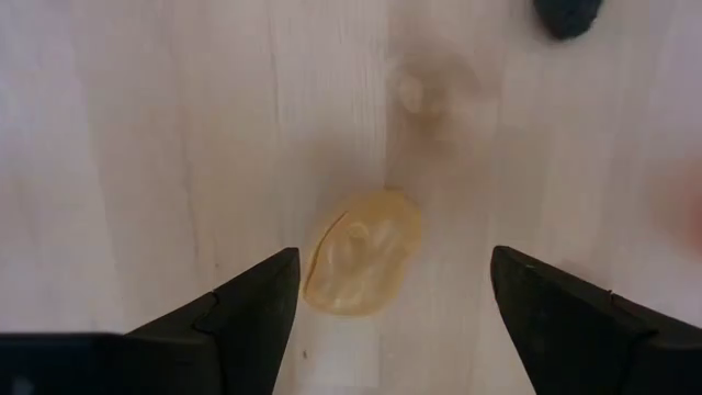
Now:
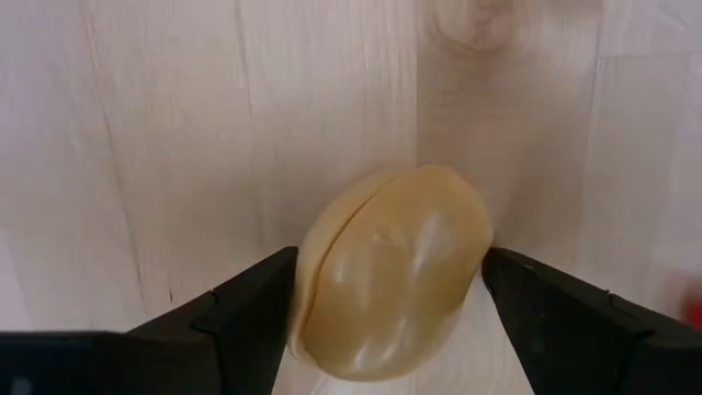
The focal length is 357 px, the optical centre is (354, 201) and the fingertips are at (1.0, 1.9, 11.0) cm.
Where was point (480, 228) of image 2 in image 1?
[419, 227]
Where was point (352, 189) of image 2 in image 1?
[341, 202]
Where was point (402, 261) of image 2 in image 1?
[367, 244]
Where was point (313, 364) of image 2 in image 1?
[308, 306]
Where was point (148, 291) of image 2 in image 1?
[201, 260]
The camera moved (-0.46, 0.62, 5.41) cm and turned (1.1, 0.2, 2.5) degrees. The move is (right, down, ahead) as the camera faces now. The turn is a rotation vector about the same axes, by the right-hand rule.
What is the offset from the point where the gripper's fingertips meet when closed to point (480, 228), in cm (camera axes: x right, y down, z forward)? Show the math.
In image 1: (419, 227)
Lens distortion: small
Corrected for the turn = (419, 227) rotated by (-1.1, -0.2, -2.5) degrees = (419, 231)
Parallax in x = 419 - 480 = -61 px
Pixels from centre = 419 - 354 = 65 px
Depth = (focal length * move right - pixels from centre * move ahead) / parallax = (357 * (-0.46) - 65 * 5.41) / (-61) = (-164.22 - 351.65) / (-61) = -515.87 / (-61) = 8.5 cm
Right of the camera = (x - centre x) * depth / focal length = (480 - 354) * 8.5 / 357 = 3.0 cm
Down from the camera = (y - centre y) * depth / focal length = (228 - 201) * 8.5 / 357 = 0.6 cm
Offset = (right, down, depth) - fingertips = (3.0, 0.6, 8.5) - (1.0, 1.9, 11.0) = (2.0, -1.3, -2.5) cm
Would closing now pinch that exact spot? no
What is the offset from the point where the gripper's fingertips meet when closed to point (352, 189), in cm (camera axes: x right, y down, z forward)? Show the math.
In image 1: (341, 202)
Lens distortion: small
Corrected for the turn = (341, 202) rotated by (-1.1, -0.2, -2.5) degrees = (340, 209)
Parallax in y = 209 - 189 = 20 px
Pixels from centre = 209 - 201 = 8 px
Depth = (focal length * move down - pixels from centre * move ahead) / parallax = (357 * 0.62 - 8 * 5.41) / 20 = (221.34 - 43.28) / 20 = 178.06 / 20 = 8.9 cm
Right of the camera = (x - centre x) * depth / focal length = (352 - 354) * 8.9 / 357 = 0.0 cm
Down from the camera = (y - centre y) * depth / focal length = (189 - 201) * 8.9 / 357 = -0.3 cm
Offset = (right, down, depth) - fingertips = (0.0, -0.3, 8.9) - (1.0, 1.9, 11.0) = (-1.0, -2.2, -2.1) cm
Would closing now pinch that exact spot? no
